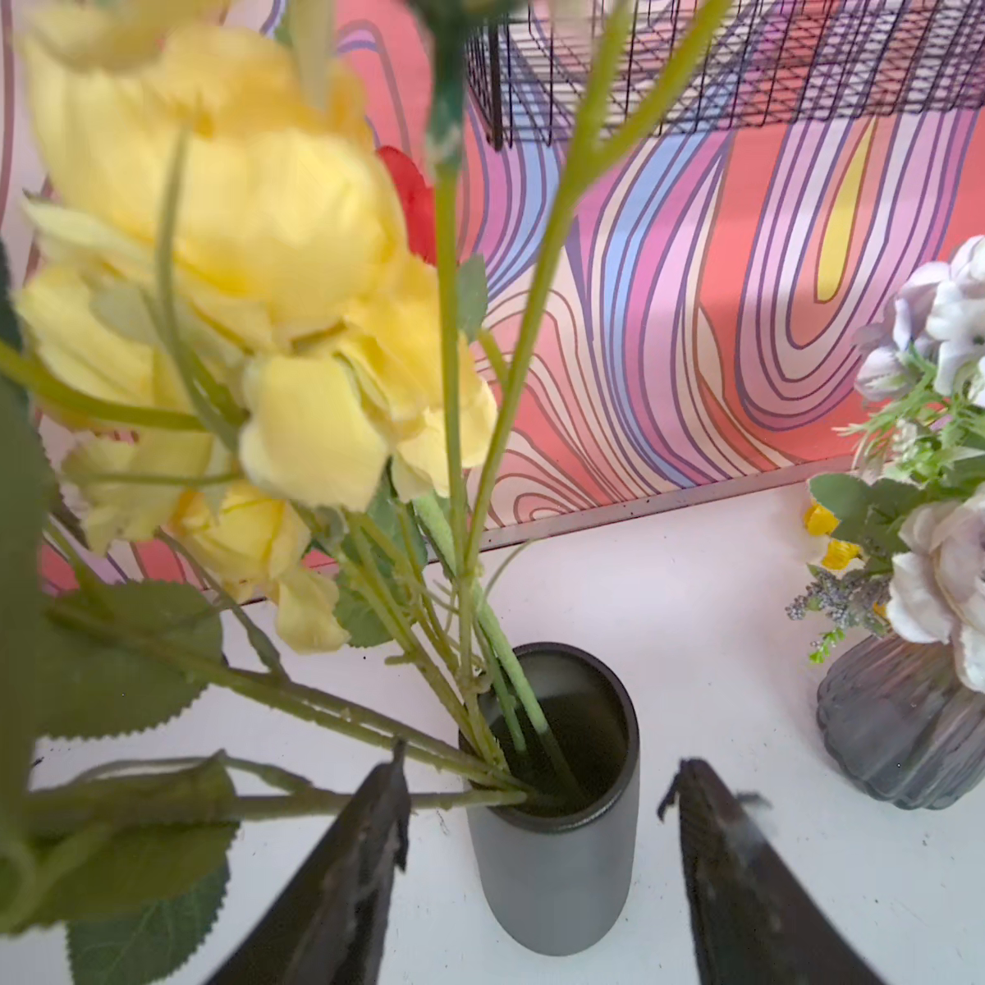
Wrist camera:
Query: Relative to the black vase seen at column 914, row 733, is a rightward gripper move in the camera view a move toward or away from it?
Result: toward
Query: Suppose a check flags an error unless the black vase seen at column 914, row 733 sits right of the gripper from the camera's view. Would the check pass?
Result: yes
